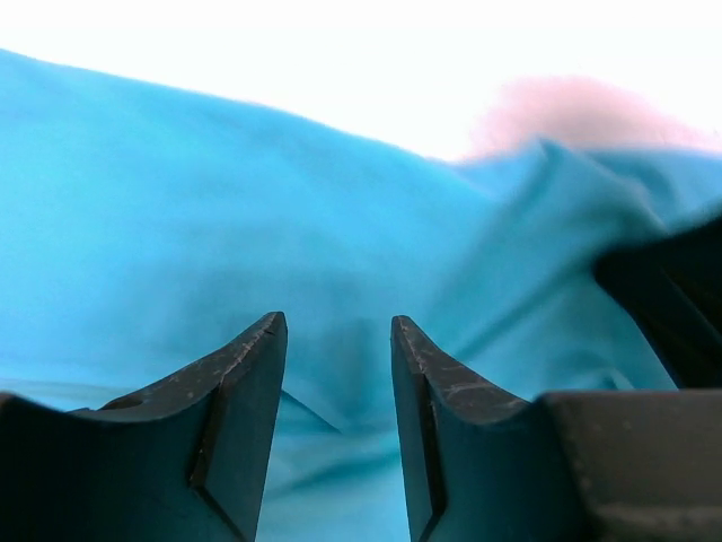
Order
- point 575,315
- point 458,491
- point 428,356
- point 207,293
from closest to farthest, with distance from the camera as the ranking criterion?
point 458,491 < point 428,356 < point 207,293 < point 575,315

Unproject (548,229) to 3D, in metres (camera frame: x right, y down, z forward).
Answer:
(0.075, -0.017, 0.168)

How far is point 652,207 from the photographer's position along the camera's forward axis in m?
0.186

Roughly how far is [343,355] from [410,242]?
0.153 ft

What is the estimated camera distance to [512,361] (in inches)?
6.82

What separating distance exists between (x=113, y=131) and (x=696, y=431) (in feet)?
0.574

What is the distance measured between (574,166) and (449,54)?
0.249 ft

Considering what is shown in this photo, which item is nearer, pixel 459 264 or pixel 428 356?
pixel 428 356

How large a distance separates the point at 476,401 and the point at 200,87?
0.173 meters

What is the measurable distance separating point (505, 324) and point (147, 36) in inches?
7.48

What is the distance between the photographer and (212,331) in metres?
0.149

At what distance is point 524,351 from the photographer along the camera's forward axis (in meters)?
0.174

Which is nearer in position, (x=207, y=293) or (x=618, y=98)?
(x=207, y=293)

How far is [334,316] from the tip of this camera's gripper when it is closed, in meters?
0.006

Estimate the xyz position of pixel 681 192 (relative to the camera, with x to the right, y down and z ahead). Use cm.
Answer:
(15.0, -3.8, 19.9)

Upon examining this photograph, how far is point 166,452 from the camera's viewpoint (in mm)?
61

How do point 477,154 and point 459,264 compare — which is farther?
point 477,154

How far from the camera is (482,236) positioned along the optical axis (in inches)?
6.33

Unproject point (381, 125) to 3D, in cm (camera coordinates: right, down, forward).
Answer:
(1.3, -6.5, 19.4)

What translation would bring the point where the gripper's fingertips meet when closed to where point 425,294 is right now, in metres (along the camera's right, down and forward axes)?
(0.031, -0.010, 0.008)

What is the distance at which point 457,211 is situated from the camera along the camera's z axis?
161 millimetres

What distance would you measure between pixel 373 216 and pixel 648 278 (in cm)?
10.6

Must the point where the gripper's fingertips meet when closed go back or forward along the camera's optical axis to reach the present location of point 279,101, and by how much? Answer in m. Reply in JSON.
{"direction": "forward", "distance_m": 0.041}

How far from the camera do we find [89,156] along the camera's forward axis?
0.499 feet

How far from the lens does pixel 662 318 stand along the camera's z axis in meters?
0.161

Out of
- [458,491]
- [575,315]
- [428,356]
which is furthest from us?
[575,315]

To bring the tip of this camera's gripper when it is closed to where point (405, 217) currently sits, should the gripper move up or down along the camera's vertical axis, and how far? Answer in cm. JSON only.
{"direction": "up", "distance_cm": 3.7}
